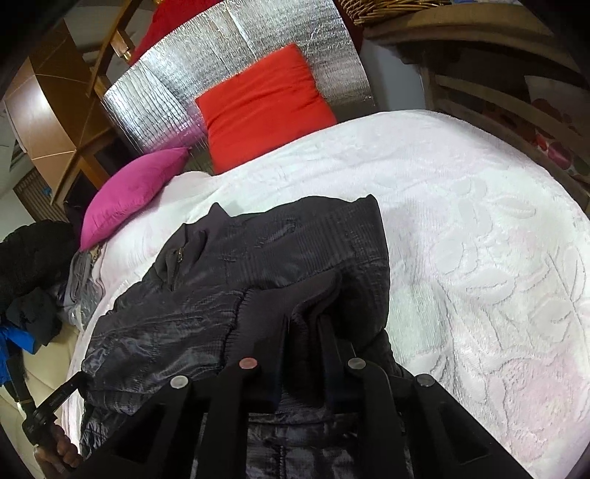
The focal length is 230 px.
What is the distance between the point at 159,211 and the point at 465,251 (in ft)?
1.857

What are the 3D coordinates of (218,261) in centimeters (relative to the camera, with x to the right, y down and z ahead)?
(-8.9, 0.3, 24.1)

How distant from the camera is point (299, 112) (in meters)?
0.488

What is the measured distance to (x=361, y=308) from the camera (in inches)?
5.70

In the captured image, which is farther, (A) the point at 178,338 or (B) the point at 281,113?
(B) the point at 281,113

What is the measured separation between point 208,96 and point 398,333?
82.3cm

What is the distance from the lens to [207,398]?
0.205 feet

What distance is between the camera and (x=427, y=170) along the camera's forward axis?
0.250 meters

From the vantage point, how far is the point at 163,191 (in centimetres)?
49.0

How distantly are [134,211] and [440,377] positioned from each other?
0.625 m

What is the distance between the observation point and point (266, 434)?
105mm

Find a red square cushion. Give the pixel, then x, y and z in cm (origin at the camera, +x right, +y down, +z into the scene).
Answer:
(262, 107), at (-9.9, -41.3, 51.1)

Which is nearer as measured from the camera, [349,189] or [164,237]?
[349,189]

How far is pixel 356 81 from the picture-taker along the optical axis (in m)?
0.603

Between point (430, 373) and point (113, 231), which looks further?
point (113, 231)

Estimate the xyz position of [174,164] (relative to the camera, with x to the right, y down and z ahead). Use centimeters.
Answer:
(-37.6, -28.6, 57.1)

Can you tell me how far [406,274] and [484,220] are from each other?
112mm

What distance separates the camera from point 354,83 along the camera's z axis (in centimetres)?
61.0
